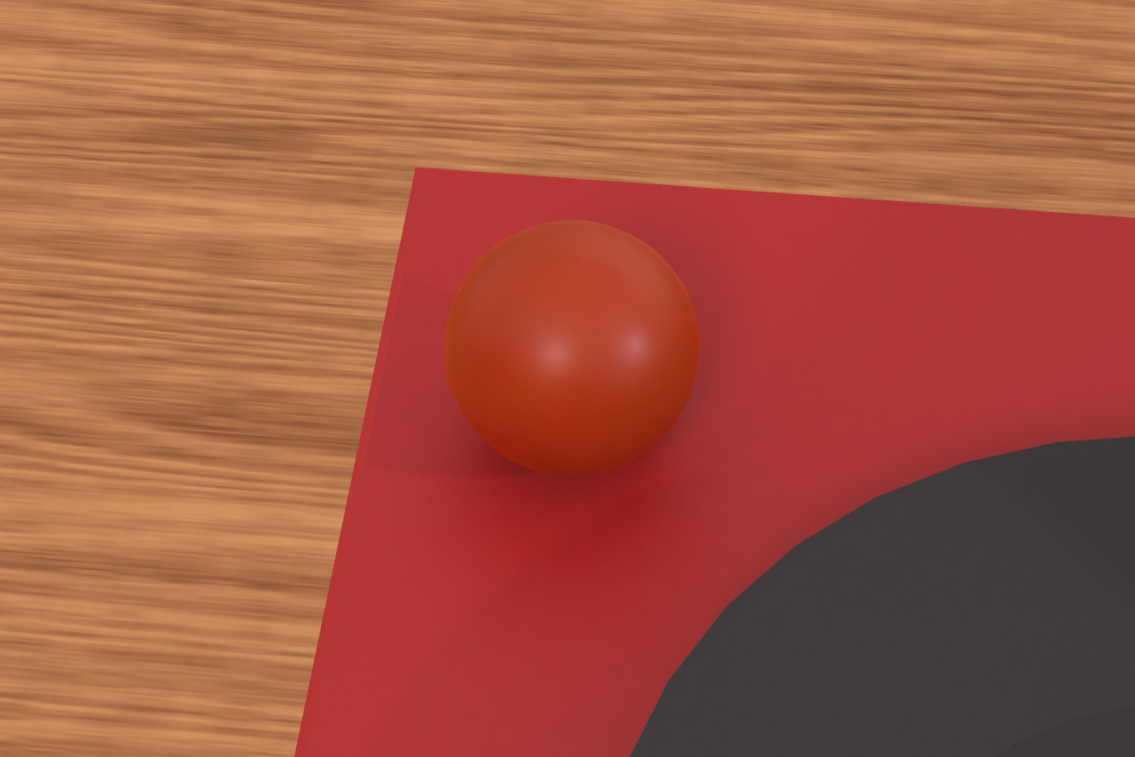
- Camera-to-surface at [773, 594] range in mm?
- 316 millimeters
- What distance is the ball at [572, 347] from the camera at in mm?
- 325 millimeters
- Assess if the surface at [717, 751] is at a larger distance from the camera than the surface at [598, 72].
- No
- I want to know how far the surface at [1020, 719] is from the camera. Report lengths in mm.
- 318 millimeters
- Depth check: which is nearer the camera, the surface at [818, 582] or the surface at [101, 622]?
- The surface at [818, 582]
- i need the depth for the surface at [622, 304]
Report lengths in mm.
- 327 millimeters
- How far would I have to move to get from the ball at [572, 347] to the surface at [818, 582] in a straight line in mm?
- 49 millimeters
